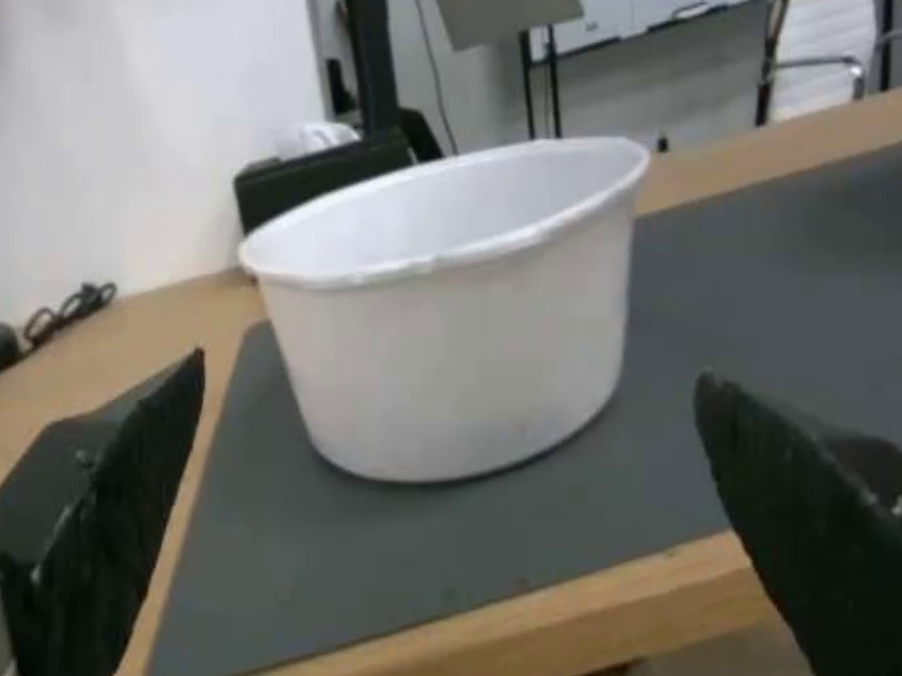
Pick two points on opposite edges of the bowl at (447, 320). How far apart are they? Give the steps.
Physical size ≈ 17.8 cm
Opposite edges: (287, 368), (628, 267)
Apparent size = √((628 - 287)² + (368 - 267)²) = 356 px
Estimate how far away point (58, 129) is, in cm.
80.5
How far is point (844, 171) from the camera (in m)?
0.580
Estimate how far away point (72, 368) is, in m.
0.640
